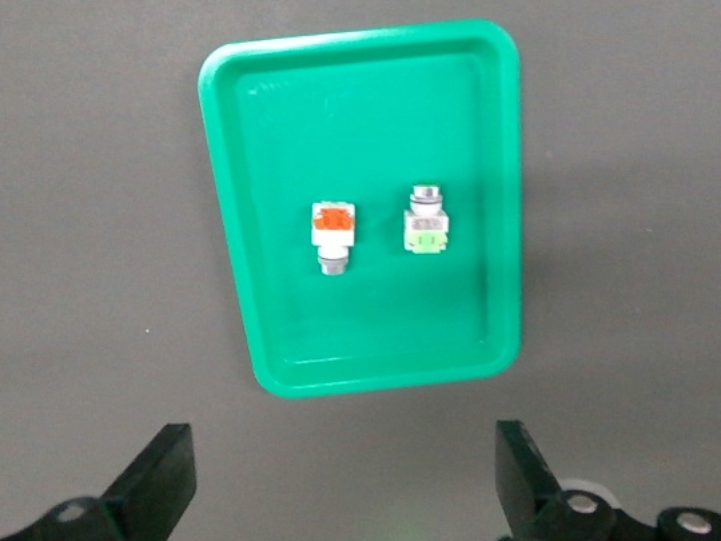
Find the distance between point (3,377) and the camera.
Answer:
Somewhere near 541 mm.
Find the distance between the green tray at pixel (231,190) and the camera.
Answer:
Somewhere near 451 mm.
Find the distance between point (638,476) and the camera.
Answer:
Somewhere near 604 mm.
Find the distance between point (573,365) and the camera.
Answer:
Somewhere near 550 mm.
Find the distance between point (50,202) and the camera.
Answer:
Somewhere near 480 mm.
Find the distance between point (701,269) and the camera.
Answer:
Somewhere near 514 mm.
